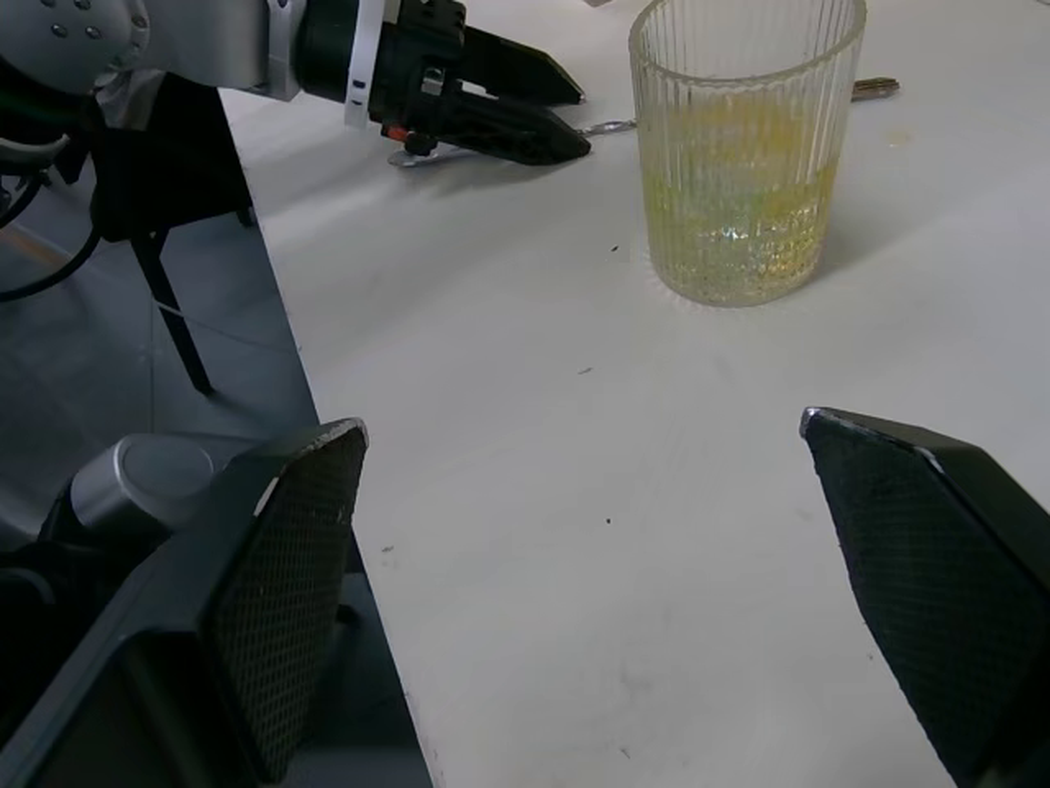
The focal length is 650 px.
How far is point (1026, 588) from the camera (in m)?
0.060
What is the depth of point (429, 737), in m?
0.181
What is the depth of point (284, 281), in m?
0.304
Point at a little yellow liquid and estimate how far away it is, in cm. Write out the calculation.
Location: (739, 197)
Edge pixels: (645, 200), (829, 200)
Size in pixels = 829 - 645 = 184 px
Physical size: about 6.2 cm
Depth = focal length * physical size / size in pixels = 650 * 6.2 / 184 = 21.9 cm
